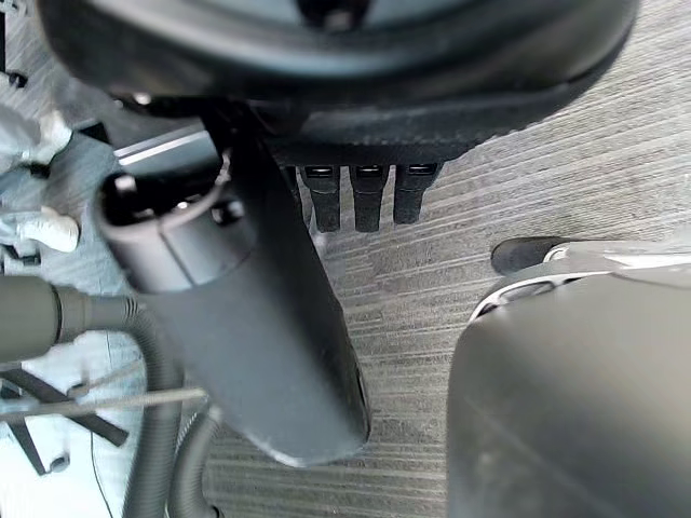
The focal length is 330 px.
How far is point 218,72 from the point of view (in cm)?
4.4

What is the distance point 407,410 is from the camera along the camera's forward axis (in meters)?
0.691

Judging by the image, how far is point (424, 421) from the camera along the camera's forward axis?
0.676m

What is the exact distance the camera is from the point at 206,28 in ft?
0.131

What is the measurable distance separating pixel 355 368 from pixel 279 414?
0.081ft

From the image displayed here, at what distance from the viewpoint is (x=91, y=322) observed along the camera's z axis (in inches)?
14.98

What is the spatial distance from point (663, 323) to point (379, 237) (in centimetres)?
60.7

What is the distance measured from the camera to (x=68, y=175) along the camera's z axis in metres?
1.152

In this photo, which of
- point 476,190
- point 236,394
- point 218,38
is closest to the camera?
point 218,38

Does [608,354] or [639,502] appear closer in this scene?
[639,502]

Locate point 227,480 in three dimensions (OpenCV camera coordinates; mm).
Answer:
(-343, 607, 907)

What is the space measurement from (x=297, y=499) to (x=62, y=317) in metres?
0.721

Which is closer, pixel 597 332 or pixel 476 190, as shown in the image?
pixel 597 332

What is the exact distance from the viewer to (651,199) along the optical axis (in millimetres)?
511

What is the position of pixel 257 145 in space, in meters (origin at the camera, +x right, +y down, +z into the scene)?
(-0.017, -0.022, 0.060)

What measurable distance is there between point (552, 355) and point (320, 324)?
0.096 m

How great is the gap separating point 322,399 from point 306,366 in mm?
13

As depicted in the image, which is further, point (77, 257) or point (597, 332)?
point (77, 257)

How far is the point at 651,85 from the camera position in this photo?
0.508 meters

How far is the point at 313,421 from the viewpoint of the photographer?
0.264 ft

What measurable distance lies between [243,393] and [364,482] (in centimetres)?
81.5

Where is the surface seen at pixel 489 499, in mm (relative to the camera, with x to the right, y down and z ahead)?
(42, 71, 97)

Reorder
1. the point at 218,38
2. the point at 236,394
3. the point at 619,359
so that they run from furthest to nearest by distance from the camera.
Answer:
the point at 619,359 > the point at 236,394 > the point at 218,38
